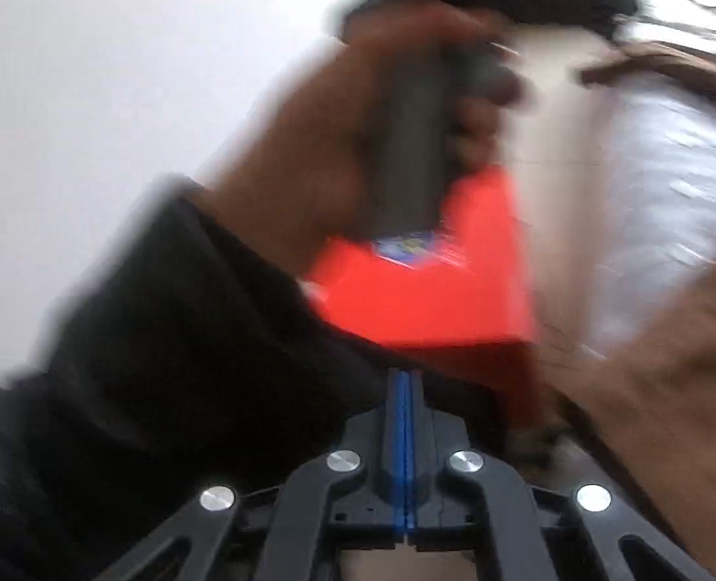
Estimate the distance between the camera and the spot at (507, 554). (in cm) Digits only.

5.2

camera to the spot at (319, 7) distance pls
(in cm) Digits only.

83.8

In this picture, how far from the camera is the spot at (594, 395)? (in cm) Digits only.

20.7

